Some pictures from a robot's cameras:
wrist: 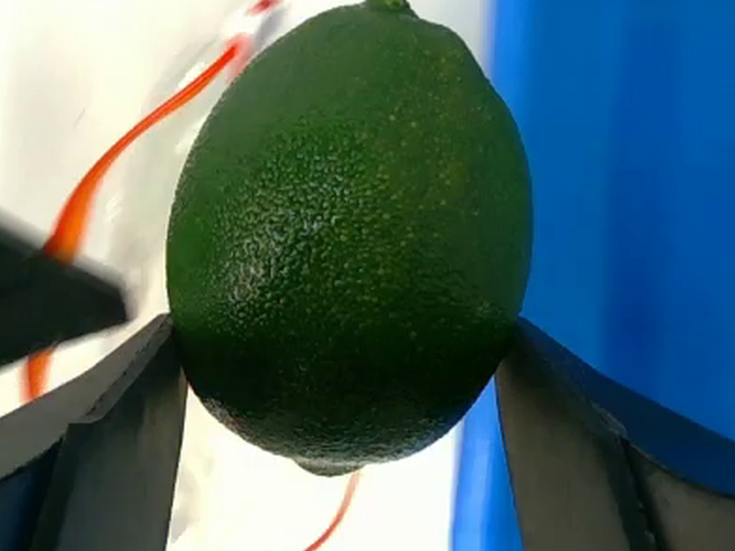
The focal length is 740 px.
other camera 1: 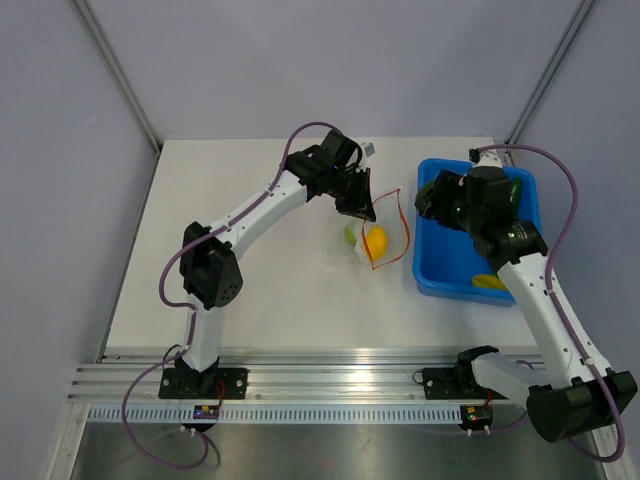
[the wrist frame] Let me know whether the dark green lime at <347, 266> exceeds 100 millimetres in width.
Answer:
no
